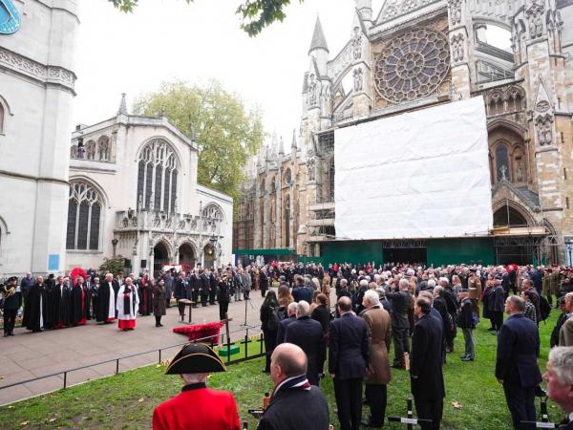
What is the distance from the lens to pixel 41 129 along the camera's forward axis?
14.8 meters

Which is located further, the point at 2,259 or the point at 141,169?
the point at 141,169

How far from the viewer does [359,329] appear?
4.43 m

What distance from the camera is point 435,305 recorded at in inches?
264

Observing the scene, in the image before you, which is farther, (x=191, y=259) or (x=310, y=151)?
(x=310, y=151)

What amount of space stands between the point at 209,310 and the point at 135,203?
11883 mm

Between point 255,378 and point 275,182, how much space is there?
37.6 m

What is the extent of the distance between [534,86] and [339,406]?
2520cm

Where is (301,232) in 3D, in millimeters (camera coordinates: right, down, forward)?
(1296, 1559, 31388)

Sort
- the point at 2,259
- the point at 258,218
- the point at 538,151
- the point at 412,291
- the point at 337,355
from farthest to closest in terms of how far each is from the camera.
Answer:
the point at 258,218, the point at 538,151, the point at 2,259, the point at 412,291, the point at 337,355

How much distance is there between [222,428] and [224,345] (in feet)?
19.8

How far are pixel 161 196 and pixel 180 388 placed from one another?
67.8 feet

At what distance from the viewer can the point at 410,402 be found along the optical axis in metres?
4.04

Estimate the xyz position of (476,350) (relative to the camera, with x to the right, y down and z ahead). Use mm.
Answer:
(4234, 3020, 7935)

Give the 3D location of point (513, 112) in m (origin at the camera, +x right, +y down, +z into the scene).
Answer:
(15.06, -6.82, 23.59)

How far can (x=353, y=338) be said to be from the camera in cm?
437

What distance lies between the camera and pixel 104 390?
578 centimetres

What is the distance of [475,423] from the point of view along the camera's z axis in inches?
181

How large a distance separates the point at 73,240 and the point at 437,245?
22799 millimetres

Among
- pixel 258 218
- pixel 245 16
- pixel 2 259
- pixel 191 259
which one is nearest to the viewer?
pixel 245 16

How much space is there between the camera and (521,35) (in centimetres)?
2337

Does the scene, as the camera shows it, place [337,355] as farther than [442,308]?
No

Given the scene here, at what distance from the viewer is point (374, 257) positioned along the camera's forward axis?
87.0 feet
